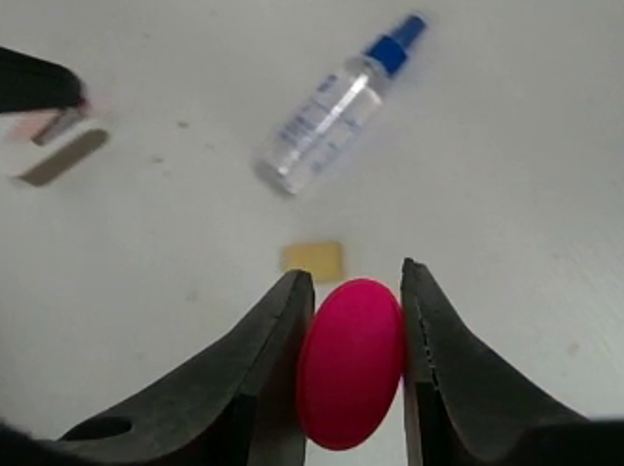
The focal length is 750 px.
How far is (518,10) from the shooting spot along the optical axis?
442 millimetres

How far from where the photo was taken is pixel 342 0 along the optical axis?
47.1cm

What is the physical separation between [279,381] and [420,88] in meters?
0.38

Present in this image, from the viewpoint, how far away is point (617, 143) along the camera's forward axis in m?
0.41

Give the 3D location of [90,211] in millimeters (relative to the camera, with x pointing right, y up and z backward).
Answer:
(-137, 14, -483)

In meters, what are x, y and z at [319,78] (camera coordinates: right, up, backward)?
(0.005, 0.096, -0.464)

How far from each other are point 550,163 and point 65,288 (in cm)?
30.2

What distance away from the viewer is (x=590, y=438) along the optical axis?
0.03 m

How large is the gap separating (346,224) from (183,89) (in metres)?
0.14

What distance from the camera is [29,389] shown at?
0.47 metres

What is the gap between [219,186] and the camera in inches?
18.35

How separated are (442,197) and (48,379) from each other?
10.16 inches

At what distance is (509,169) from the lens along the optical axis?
0.43 meters

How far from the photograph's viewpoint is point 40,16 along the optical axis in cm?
52.1

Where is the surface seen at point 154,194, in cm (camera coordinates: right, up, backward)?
(-9.6, 2.5, -47.5)

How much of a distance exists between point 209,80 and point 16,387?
22.0 cm

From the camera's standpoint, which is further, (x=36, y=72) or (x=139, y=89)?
(x=139, y=89)

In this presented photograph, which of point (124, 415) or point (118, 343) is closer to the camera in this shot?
point (124, 415)

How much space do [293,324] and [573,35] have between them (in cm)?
38.2

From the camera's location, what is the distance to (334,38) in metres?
0.47

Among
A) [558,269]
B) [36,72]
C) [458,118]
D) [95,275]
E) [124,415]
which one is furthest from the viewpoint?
[95,275]

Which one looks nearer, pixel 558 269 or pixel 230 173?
pixel 558 269

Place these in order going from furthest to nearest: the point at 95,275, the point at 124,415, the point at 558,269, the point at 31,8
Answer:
the point at 31,8, the point at 95,275, the point at 558,269, the point at 124,415
